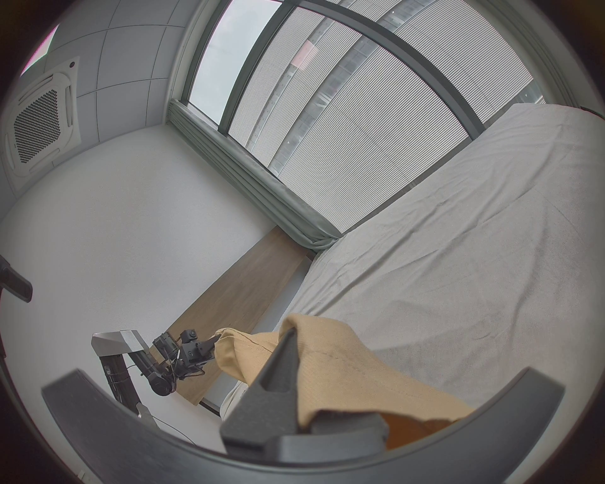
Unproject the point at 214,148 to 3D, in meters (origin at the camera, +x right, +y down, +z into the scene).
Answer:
(-0.859, -0.907, 1.343)

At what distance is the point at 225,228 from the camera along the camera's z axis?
1.25 m

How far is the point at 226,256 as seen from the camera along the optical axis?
114.1 centimetres

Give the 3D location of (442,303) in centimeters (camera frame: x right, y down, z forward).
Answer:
(31.9, 14.1, 28.5)

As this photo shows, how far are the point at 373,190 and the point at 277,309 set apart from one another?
113.1 centimetres

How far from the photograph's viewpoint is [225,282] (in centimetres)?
102.2

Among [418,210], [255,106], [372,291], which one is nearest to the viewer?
[372,291]

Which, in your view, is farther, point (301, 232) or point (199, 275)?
point (301, 232)

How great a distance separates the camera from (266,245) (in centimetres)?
135.6

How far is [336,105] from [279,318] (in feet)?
5.09

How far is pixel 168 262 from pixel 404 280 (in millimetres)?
1288

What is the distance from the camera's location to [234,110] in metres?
1.23

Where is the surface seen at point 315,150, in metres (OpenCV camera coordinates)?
(0.106, -0.703, 1.154)

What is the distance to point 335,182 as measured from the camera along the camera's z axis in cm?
122.7

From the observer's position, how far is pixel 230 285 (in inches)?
40.63

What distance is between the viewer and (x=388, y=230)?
2.555ft

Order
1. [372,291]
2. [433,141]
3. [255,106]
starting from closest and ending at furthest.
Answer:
[372,291], [433,141], [255,106]

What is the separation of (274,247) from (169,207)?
3.101 feet

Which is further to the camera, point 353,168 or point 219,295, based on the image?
point 353,168

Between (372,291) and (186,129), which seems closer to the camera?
(372,291)

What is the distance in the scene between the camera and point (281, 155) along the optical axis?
1.29 metres

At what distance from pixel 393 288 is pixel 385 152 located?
0.95 m

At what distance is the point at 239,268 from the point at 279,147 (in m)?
1.03
